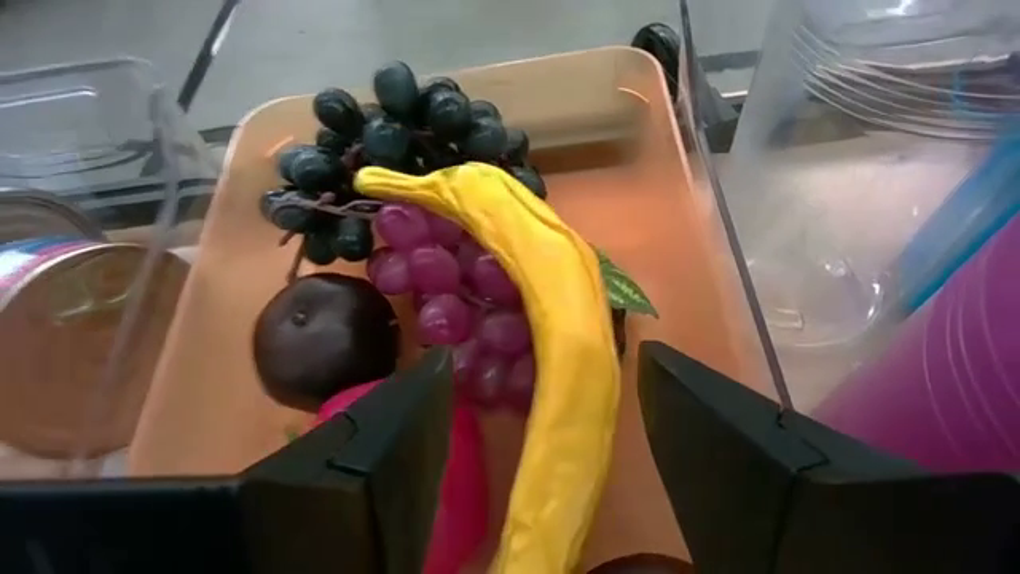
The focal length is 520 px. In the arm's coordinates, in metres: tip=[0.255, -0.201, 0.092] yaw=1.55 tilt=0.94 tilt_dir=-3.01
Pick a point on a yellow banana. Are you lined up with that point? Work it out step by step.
Yellow banana: at (472, 193)
Going straight down, the gripper lands at: (576, 429)
Offset right in the image: about -0.024 m
Offset up in the image: about 0.066 m
Image right, in the arm's axes = (cos(yaw), sin(yaw)) = (cos(1.55), sin(1.55)) = (0.021, 1.000)
Image up, in the arm's axes = (-sin(yaw), cos(yaw)) = (-1.000, 0.021)
Move = offset right * image right + offset up * image up = -0.024 * (0.021, 1.000) + 0.066 * (-1.000, 0.021) = (-0.067, -0.023) m
New position = tip + move = (0.255, -0.201) + (-0.067, -0.023) = (0.188, -0.224) m
Distance to move = sqrt((-0.067)^2 + (-0.023)^2) = 0.071 m
Lined up (within 0.02 m)? 0.071 >= 0.02, so no
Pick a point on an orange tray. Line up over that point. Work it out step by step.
Orange tray: at (585, 98)
Going straight down, the gripper lands at: (576, 429)
Offset right in the image: about 0.014 m
Offset up in the image: about 0.157 m
Image right, in the arm's axes = (cos(yaw), sin(yaw)) = (cos(1.55), sin(1.55)) = (0.021, 1.000)
Image up, in the arm's axes = (-sin(yaw), cos(yaw)) = (-1.000, 0.021)
Move = offset right * image right + offset up * image up = 0.014 * (0.021, 1.000) + 0.157 * (-1.000, 0.021) = (-0.157, 0.017) m
New position = tip + move = (0.255, -0.201) + (-0.157, 0.017) = (0.098, -0.184) m
Distance to move = sqrt((-0.157)^2 + 0.017^2) = 0.158 m
Already lined up (within 0.02 m)? 0.158 >= 0.02, so no
